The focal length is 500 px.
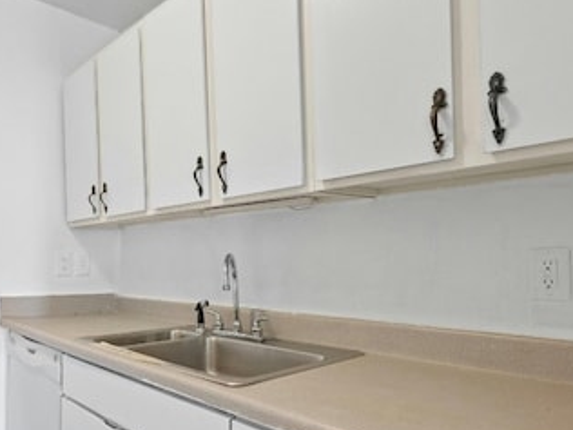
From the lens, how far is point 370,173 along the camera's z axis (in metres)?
1.22

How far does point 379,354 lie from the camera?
4.84 feet

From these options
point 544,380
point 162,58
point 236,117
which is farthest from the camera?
point 162,58

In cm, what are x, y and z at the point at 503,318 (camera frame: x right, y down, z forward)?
(51, 26, 130)

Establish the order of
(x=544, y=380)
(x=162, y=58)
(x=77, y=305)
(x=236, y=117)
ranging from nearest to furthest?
(x=544, y=380) < (x=236, y=117) < (x=162, y=58) < (x=77, y=305)

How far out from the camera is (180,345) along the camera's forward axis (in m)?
1.77

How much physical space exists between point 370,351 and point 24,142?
1854 mm

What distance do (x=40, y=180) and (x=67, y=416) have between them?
4.16 feet

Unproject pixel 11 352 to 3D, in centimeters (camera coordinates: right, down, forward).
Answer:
(-122, 61, 201)

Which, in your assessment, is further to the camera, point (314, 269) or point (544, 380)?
point (314, 269)

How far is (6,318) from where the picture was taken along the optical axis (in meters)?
2.08

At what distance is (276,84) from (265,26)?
0.17m

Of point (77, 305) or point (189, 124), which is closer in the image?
point (189, 124)

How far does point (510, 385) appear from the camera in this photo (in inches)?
45.3

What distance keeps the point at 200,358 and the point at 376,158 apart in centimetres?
104

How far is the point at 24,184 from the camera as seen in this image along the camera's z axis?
2.25m

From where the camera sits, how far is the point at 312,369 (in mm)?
1248

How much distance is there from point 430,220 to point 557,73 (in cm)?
54

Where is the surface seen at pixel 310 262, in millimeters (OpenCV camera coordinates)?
(71, 163, 1712)

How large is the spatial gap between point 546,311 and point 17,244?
6.86ft

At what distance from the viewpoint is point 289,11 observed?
138 cm

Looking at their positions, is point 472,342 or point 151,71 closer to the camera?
point 472,342

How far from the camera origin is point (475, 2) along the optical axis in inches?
42.4
